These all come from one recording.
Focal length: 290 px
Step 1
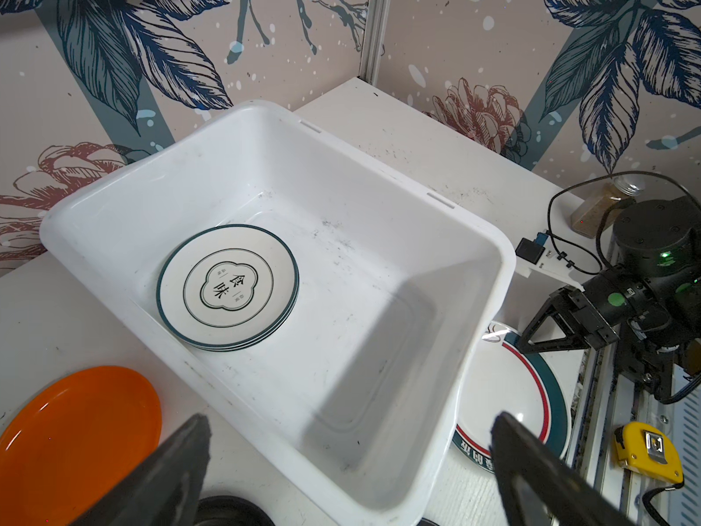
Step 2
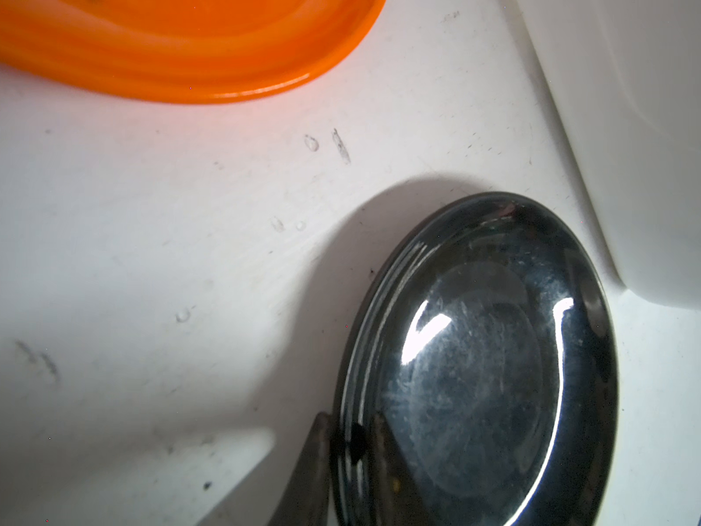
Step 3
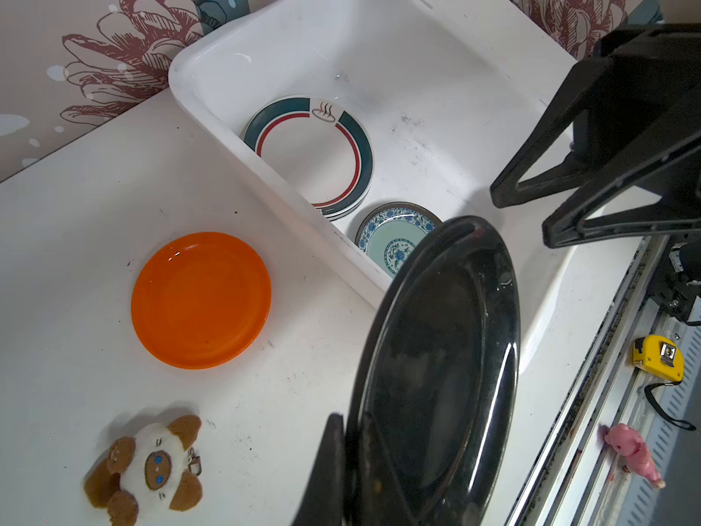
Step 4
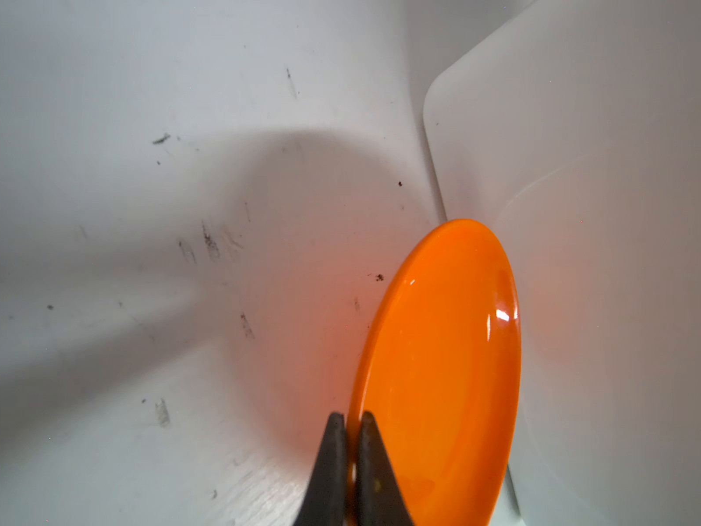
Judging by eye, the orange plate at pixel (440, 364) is 15.1 cm from the camera.
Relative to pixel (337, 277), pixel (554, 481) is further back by 6.0 cm.
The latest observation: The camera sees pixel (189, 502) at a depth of 11.2 cm.
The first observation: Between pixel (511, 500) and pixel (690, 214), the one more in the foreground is pixel (511, 500).
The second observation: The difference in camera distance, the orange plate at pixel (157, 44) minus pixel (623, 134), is -6.3 cm.
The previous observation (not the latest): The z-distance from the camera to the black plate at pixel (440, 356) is 14.8 cm.
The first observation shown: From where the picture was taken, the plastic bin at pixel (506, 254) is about 33.9 cm away.
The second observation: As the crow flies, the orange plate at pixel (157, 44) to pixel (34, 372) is 7.7 cm.
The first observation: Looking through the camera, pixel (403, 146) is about 66.7 cm away.
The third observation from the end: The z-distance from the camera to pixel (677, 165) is 12.5 cm.
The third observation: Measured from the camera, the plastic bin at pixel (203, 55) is 28.7 cm away.
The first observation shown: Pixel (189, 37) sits 45.4 cm from the camera.
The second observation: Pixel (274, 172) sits 9.1 cm from the camera.
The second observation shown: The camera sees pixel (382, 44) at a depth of 11.0 cm.
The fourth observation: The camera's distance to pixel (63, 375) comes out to 9.3 cm.
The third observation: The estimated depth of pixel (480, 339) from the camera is 17.1 cm.
